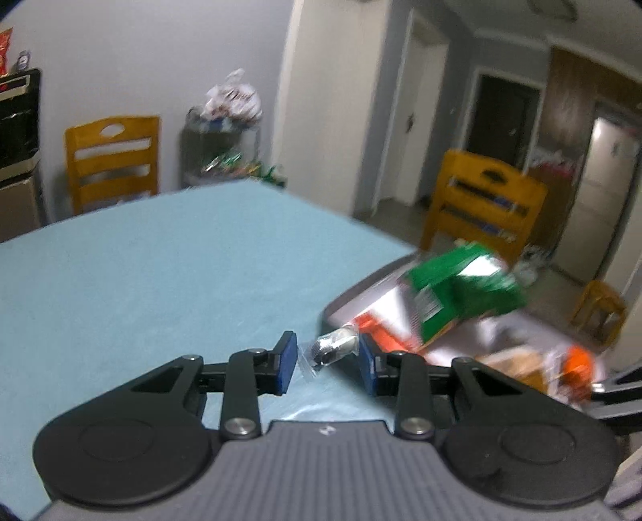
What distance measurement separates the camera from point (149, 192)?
3.703ft

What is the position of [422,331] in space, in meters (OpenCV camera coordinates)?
(0.097, 0.068, 0.270)

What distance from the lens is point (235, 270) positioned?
13.35 inches

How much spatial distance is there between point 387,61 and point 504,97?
80.16 inches

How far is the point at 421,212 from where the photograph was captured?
10.740 feet

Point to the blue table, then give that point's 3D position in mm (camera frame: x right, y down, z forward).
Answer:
(161, 288), at (-175, 30, 286)

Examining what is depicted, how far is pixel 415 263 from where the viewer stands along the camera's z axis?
36.6 cm

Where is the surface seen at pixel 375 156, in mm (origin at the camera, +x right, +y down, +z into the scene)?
(474, -941, 2527)

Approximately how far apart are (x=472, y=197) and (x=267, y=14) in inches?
57.10

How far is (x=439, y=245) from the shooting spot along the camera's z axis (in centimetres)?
250.3

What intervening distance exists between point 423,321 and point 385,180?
3.09m

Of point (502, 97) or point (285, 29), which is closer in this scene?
point (285, 29)

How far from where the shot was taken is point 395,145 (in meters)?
3.02

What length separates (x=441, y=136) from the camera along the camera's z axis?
10.510 ft

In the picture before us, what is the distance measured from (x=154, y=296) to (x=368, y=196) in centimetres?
264.2

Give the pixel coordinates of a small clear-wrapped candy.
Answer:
[331,349]

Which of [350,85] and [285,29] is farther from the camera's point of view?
[350,85]

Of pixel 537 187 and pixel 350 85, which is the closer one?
pixel 537 187

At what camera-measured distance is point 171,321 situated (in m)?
0.25
